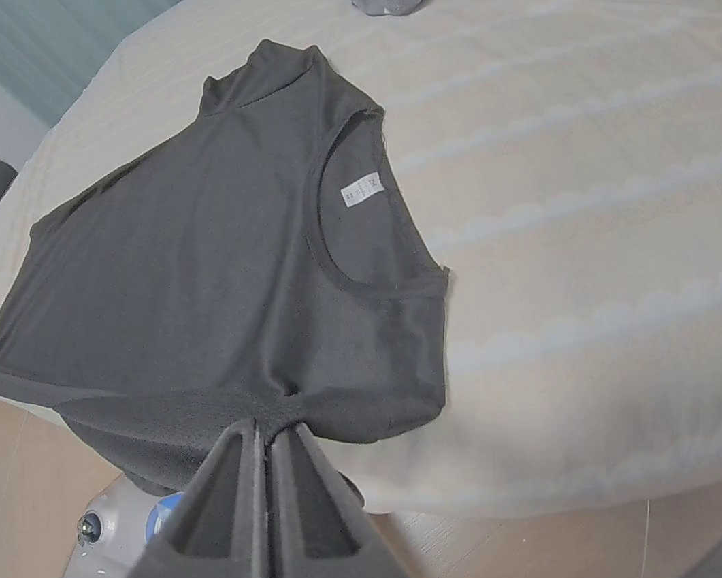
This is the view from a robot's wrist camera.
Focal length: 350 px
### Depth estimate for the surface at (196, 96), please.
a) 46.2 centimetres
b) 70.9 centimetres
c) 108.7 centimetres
a)

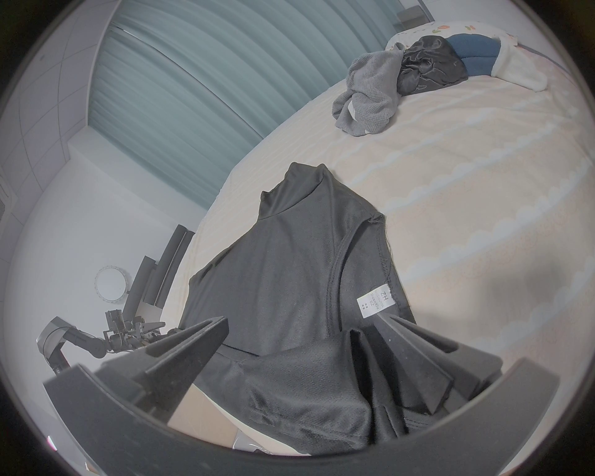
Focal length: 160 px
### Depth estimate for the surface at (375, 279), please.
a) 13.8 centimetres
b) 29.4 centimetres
a)

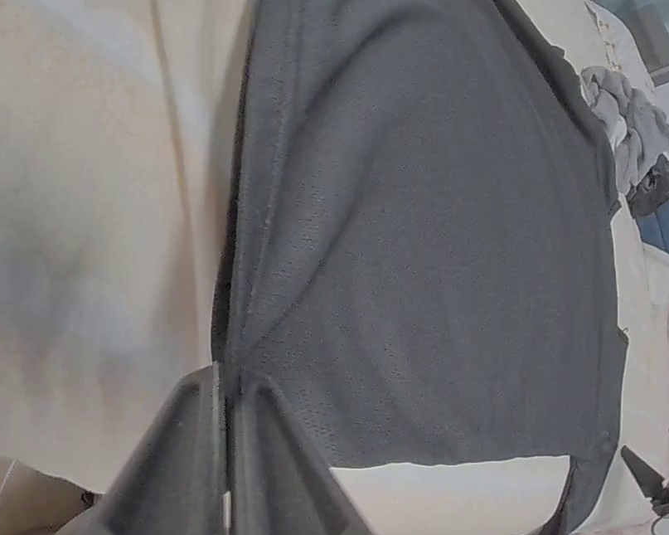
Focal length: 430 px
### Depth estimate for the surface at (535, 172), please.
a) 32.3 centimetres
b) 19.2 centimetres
a)

